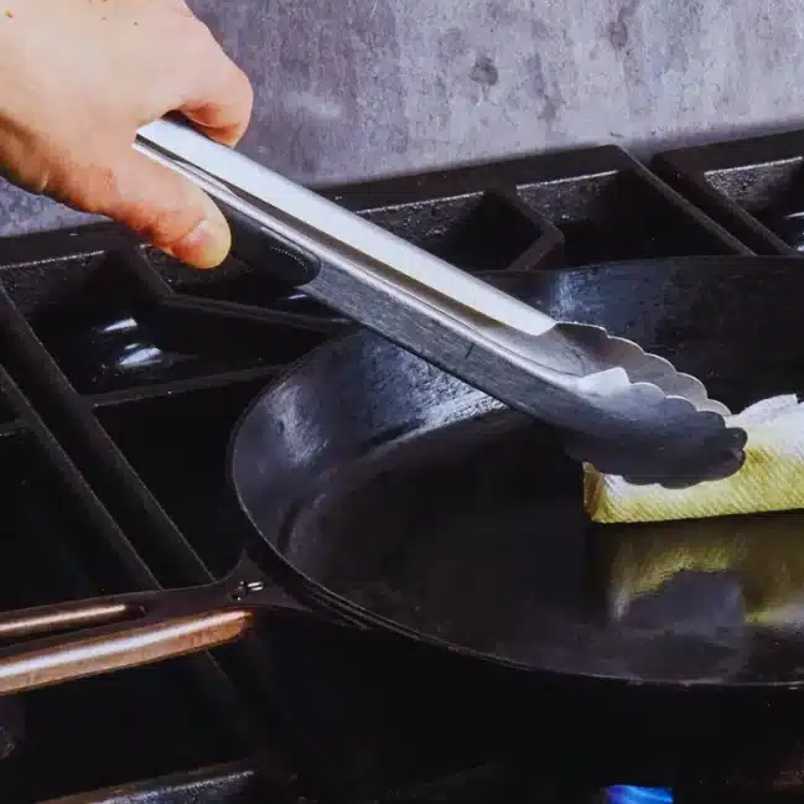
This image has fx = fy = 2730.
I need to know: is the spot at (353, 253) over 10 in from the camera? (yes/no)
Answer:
Yes.
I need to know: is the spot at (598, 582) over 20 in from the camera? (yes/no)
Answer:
Yes.
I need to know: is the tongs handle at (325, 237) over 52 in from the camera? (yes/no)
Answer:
No.
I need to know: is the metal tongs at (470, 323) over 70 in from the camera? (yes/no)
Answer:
No.
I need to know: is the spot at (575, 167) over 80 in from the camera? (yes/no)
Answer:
No.
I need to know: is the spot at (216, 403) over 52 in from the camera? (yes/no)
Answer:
No.
